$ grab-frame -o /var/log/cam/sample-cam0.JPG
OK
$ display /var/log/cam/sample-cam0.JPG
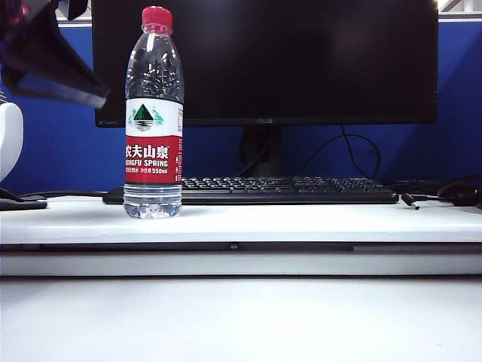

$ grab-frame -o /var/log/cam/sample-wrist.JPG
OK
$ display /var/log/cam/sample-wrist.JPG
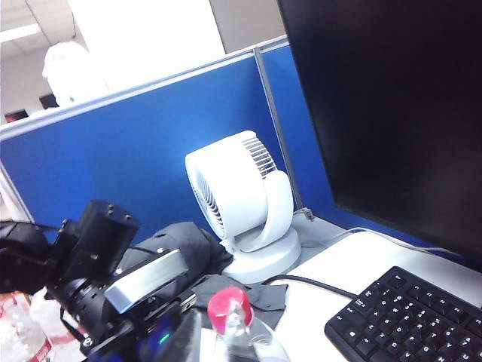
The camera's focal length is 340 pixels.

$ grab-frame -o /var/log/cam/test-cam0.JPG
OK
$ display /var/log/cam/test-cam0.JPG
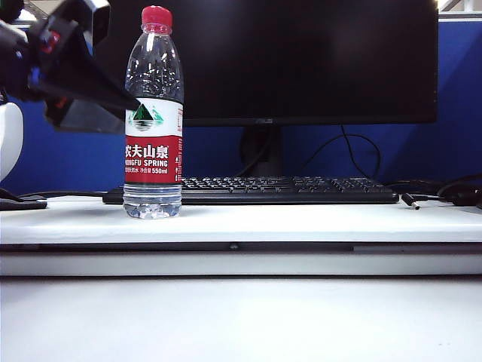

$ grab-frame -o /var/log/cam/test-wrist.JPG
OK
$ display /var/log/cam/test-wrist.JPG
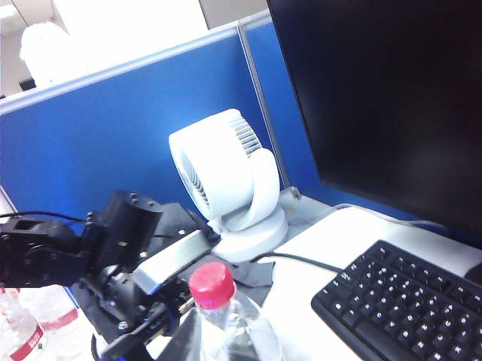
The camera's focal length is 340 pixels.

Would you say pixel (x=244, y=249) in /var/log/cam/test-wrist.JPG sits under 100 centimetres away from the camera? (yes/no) Yes
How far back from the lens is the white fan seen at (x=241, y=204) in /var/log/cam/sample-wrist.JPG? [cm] 64.0
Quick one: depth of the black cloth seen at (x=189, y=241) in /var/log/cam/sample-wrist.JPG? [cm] 65.4
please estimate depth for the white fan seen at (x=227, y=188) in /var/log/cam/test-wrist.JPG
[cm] 63.6
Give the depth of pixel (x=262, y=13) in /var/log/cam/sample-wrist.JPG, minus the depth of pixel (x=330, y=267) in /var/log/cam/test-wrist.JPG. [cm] 111.1
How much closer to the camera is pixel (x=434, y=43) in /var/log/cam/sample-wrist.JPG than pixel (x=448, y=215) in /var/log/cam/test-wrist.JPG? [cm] 6.5
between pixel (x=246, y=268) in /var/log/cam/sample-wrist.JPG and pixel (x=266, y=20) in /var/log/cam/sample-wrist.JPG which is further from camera pixel (x=266, y=20) in /var/log/cam/sample-wrist.JPG
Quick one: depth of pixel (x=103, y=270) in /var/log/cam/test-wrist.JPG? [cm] 36.4
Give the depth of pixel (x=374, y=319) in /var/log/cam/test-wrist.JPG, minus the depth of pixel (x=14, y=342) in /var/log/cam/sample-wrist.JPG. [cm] -111.1
